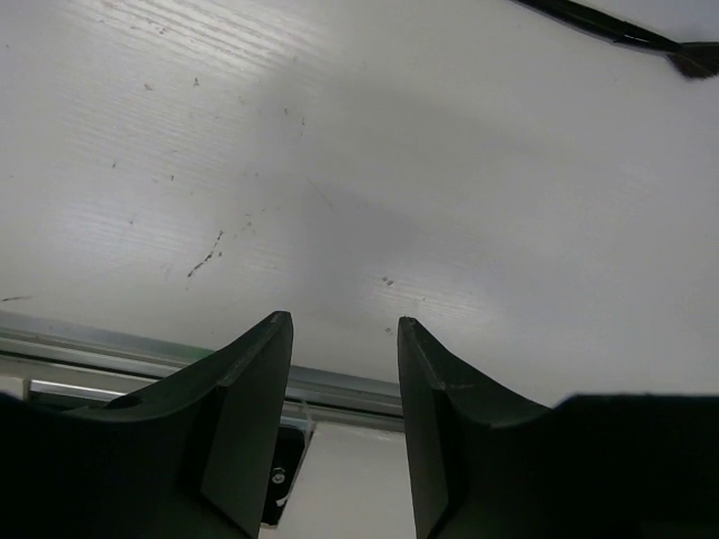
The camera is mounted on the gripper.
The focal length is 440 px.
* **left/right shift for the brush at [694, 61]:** right: 21.5cm
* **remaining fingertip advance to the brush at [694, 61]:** 19.7cm
